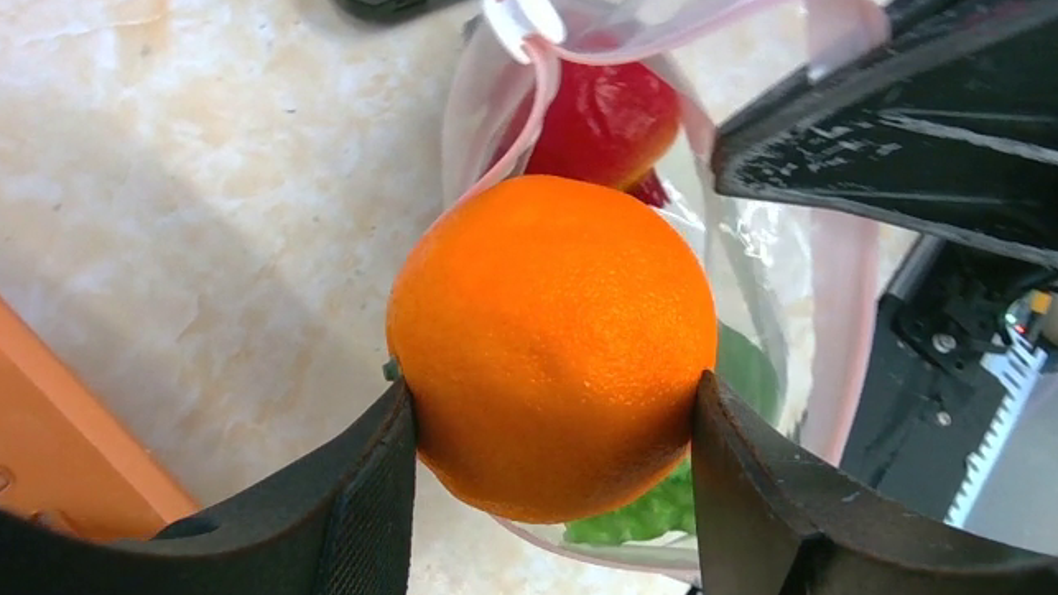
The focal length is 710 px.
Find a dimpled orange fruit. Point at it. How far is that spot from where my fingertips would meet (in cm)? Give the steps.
Where the fingertips would meet: at (562, 393), depth ≈ 14.9 cm
Dimpled orange fruit: at (548, 309), depth ≈ 12.7 cm
Ahead = object depth - fingertip depth = 12.7 - 14.9 = -2.2 cm
Right of the fingertips ≈ -0.3 cm
Down from the fingertips ≈ -1.8 cm
Total distance = sqrt(ahead^2 + right^2 + down^2) = sqrt((-2.2)^2 + (-0.3)^2 + (-1.8)^2) = 2.9 cm
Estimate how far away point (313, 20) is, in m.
0.43
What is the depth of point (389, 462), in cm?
10.9
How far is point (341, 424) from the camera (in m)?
0.38
